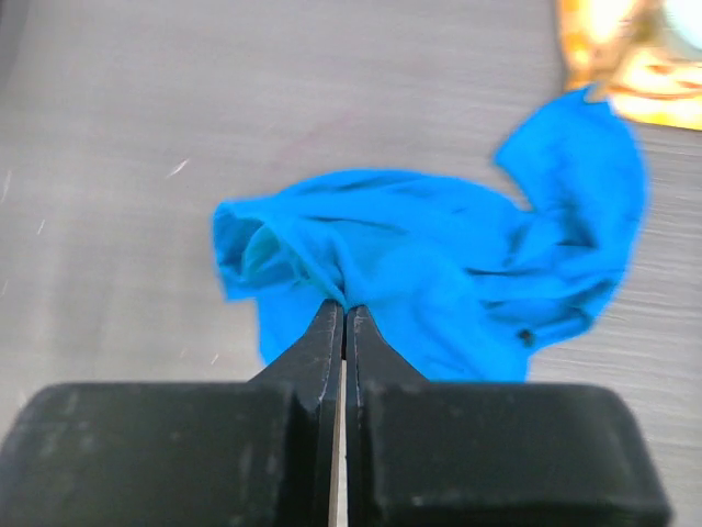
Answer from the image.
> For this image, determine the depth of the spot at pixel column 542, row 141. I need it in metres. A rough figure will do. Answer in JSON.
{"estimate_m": 0.48}
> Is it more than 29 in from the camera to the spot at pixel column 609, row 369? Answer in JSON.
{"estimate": false}
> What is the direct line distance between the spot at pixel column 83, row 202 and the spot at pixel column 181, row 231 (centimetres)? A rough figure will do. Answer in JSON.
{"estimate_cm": 11}
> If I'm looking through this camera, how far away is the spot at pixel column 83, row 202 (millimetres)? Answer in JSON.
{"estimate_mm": 466}
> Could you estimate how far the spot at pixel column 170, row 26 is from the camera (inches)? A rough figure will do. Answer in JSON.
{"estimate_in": 20}
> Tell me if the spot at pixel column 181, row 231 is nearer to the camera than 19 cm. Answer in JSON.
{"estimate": false}
